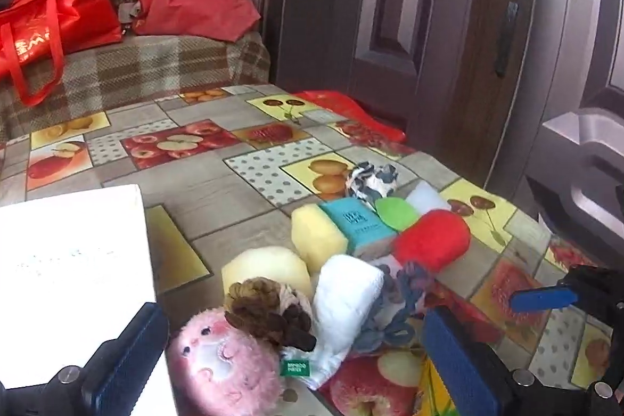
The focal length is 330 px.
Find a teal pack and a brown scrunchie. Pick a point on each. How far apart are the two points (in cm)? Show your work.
Teal pack: pixel (354, 220), depth ≈ 29.9 cm
Brown scrunchie: pixel (270, 308), depth ≈ 17.0 cm
Gap in the image plane ≈ 8.3 cm
Depth gap = 29.9 - 17.0 = 12.9 cm
Distance = sqrt(gap in the image plane^2 + depth gap^2) = sqrt(8.3^2 + 12.9^2) = 15.3 cm
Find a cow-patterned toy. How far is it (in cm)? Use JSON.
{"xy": [370, 180], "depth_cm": 33.3}
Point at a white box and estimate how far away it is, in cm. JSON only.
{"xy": [49, 204], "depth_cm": 24.8}
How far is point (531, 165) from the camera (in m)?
0.557
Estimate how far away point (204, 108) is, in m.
0.577
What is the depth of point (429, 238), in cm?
24.4
